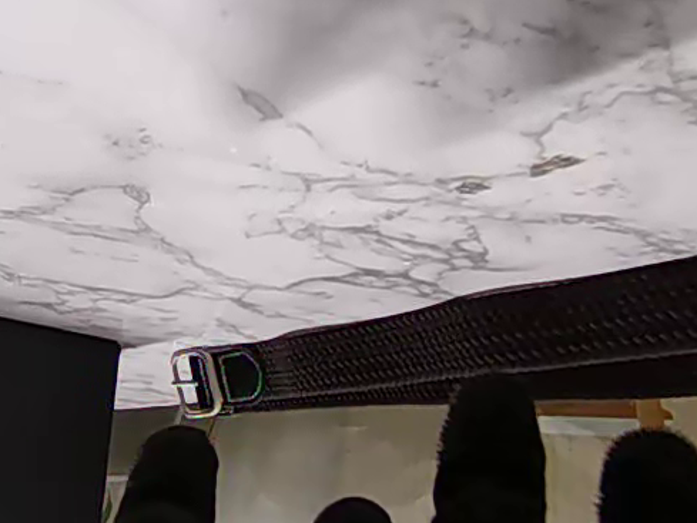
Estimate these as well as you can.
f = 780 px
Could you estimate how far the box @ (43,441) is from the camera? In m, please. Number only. 0.41
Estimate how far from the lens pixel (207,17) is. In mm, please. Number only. 152
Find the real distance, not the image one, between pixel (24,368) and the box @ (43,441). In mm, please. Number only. 41
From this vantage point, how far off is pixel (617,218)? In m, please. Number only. 0.25
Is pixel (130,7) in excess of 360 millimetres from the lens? nope
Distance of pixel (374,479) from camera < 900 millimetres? yep
